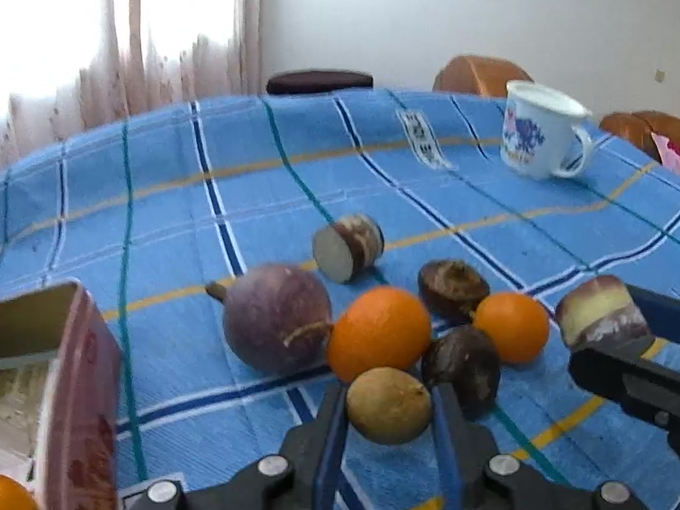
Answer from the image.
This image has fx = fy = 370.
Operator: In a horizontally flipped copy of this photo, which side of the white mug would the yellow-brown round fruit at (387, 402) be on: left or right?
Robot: right
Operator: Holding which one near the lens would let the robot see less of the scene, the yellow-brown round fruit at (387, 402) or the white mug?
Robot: the white mug
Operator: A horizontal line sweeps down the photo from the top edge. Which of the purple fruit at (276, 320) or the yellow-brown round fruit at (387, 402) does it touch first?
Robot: the purple fruit
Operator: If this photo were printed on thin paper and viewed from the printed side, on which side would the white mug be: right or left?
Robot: right
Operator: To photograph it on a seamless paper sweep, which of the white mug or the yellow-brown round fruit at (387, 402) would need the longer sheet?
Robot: the white mug
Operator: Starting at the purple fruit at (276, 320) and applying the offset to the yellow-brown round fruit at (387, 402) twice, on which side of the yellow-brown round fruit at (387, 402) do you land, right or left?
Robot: right
